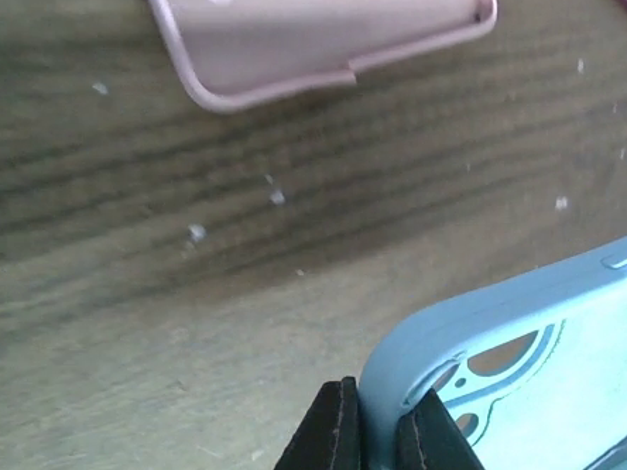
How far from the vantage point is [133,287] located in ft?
0.631

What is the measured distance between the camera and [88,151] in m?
0.186

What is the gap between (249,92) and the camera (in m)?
0.208

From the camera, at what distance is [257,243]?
0.210 m

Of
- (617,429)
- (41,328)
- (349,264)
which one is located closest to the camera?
(617,429)

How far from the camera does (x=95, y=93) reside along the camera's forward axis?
0.187m

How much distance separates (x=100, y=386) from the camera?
0.189 metres

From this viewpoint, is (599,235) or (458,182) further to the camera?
(599,235)

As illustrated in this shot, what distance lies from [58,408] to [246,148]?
105mm

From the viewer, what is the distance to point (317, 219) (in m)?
0.221

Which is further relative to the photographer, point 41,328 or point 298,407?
point 298,407

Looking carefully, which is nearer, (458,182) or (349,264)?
(349,264)

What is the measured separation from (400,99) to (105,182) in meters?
0.124

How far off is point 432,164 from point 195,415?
5.55 inches

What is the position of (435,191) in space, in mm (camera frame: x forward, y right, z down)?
(245, 55, -20)

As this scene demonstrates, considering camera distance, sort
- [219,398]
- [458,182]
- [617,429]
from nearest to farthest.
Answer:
[617,429]
[219,398]
[458,182]

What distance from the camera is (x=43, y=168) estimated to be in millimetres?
181

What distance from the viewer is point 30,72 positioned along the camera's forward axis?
7.05 inches

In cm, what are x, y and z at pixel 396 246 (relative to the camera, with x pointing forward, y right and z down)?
(23.7, 3.6, 0.5)

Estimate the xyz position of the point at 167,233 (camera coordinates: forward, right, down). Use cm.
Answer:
(19.7, -5.0, -0.1)

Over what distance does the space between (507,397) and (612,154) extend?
24.1 centimetres

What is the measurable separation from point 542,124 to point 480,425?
0.681ft
